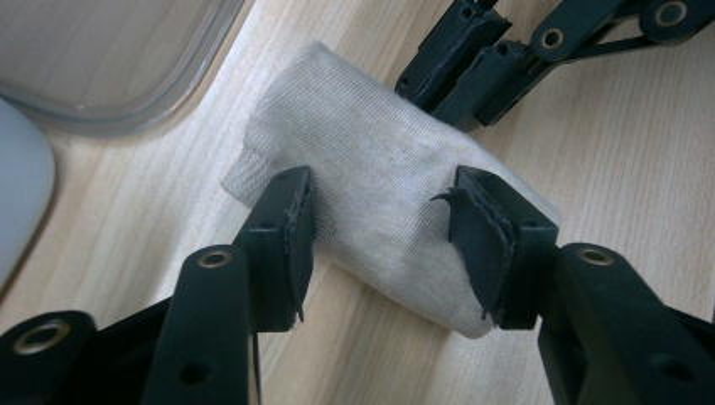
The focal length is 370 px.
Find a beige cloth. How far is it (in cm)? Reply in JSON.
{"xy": [334, 124], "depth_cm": 10.1}
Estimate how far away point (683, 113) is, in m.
0.140
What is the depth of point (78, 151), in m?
0.133
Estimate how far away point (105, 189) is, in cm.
13.0
